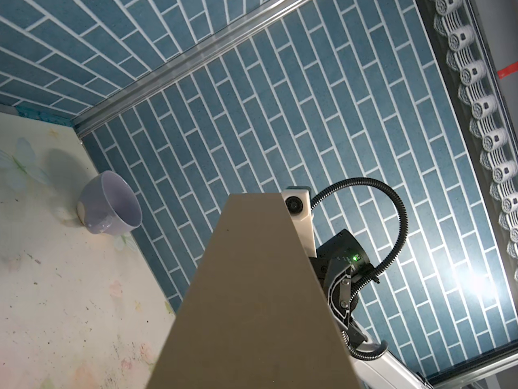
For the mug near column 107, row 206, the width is 119 mm.
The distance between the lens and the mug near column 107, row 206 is 482 mm.
